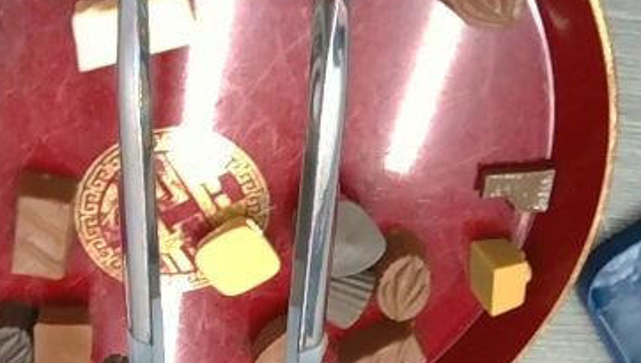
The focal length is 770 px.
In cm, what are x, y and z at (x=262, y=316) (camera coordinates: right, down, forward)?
(-2.4, 5.5, 31.0)

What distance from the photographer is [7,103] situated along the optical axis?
244 millimetres

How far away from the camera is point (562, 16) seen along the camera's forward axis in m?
0.257

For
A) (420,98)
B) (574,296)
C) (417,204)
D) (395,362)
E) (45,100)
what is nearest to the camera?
(45,100)

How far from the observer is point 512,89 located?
28.0cm

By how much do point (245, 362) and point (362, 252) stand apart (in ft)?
0.263

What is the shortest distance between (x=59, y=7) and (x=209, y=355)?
0.155 metres

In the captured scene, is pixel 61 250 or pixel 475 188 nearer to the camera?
pixel 61 250

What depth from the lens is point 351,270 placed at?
0.284 metres

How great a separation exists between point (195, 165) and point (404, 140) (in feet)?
0.245

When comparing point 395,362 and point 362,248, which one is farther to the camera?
point 395,362

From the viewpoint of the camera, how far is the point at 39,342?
0.899 feet

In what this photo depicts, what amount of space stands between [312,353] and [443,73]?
163mm

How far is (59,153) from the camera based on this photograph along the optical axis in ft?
0.840

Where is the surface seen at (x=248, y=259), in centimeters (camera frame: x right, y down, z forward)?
(-2.7, 2.9, 28.1)

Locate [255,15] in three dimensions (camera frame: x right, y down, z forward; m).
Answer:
(-0.021, -0.051, 0.246)

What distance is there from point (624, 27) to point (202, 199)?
0.155 m

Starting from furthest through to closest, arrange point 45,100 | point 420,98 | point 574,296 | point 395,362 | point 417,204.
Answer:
point 574,296 → point 395,362 → point 417,204 → point 420,98 → point 45,100

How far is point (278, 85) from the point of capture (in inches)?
10.24

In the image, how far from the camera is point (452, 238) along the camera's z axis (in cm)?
30.8

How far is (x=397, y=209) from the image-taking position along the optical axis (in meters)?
0.295

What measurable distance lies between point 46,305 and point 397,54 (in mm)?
159

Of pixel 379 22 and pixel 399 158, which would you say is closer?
pixel 379 22
